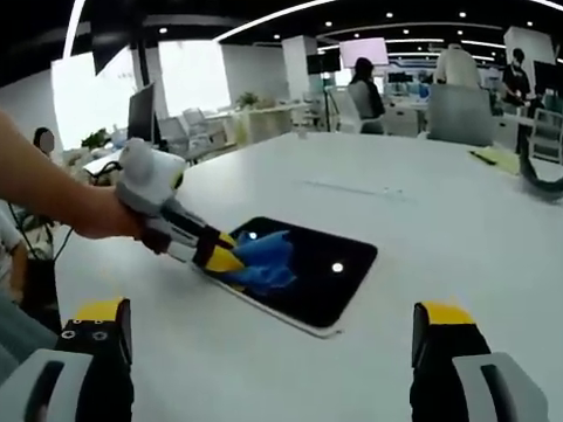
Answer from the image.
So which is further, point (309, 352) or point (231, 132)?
point (231, 132)
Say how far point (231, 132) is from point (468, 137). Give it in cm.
389.4
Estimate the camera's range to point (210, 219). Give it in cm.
47.1
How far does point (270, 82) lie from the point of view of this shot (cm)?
579.7
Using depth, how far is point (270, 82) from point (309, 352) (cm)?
658.4
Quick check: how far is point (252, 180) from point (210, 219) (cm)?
21.0
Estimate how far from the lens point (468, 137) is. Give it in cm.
119.1
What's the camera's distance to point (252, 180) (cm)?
64.7
